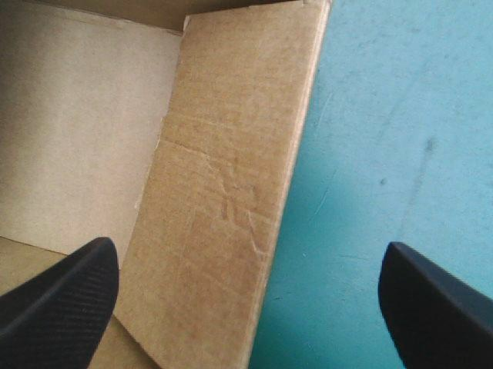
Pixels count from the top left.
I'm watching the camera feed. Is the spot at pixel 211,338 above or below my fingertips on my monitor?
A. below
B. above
A
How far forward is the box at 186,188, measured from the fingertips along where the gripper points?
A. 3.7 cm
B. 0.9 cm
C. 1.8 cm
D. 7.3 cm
D
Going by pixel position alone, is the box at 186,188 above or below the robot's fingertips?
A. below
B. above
B
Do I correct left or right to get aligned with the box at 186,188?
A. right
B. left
B
